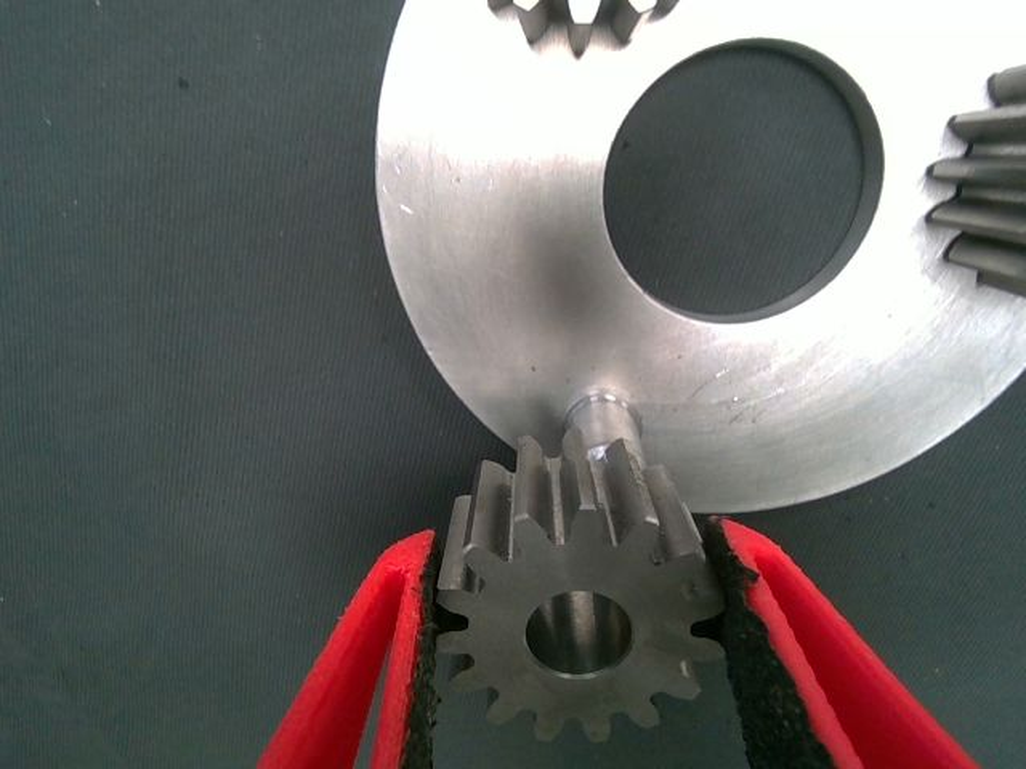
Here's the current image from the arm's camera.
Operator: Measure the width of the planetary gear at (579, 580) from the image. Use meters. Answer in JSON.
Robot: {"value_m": 0.038}
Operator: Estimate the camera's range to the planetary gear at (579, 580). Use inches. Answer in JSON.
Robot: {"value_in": 3.3}
